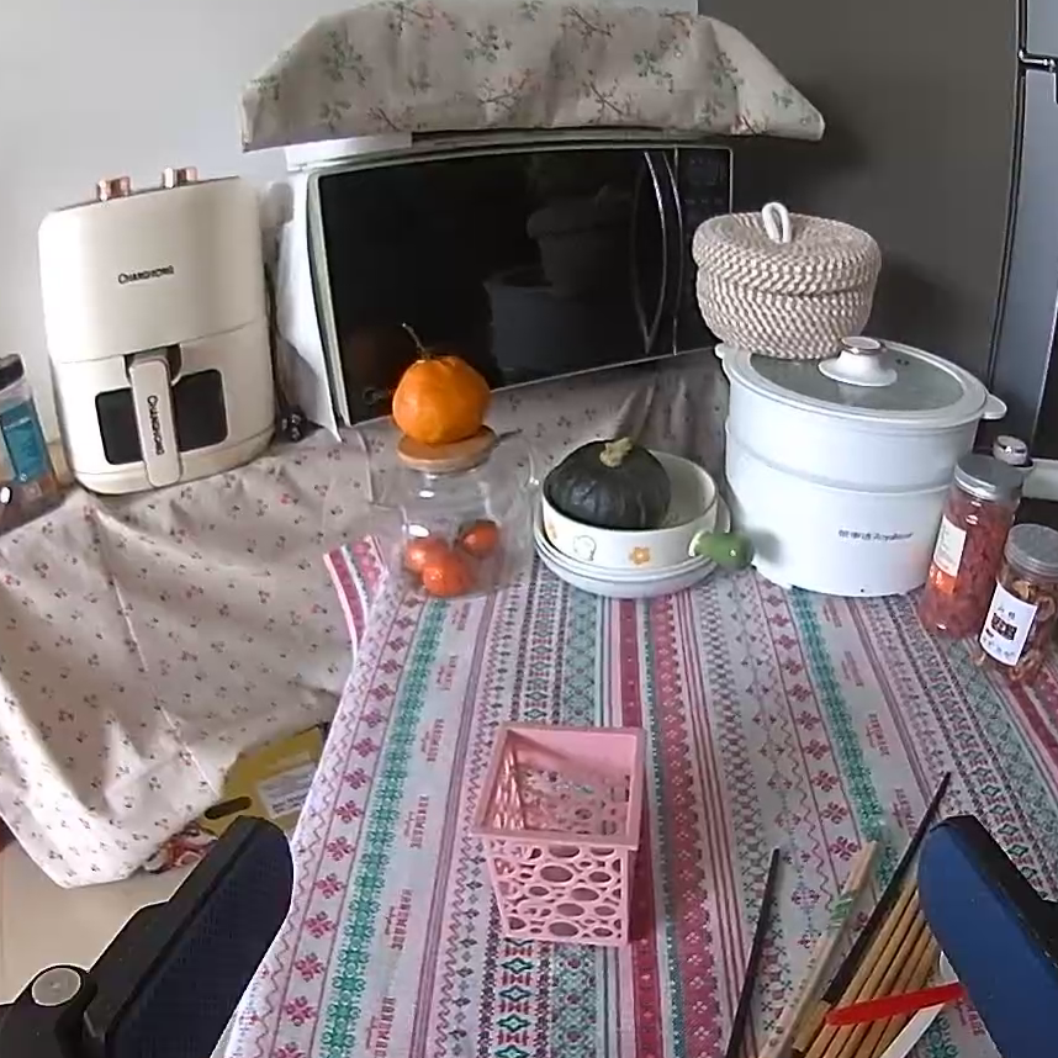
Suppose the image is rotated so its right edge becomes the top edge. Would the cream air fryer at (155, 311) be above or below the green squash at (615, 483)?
below
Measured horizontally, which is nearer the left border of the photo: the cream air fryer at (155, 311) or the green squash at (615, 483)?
the cream air fryer
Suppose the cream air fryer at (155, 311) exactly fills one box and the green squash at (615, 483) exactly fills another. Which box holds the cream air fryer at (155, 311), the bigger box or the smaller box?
the bigger box
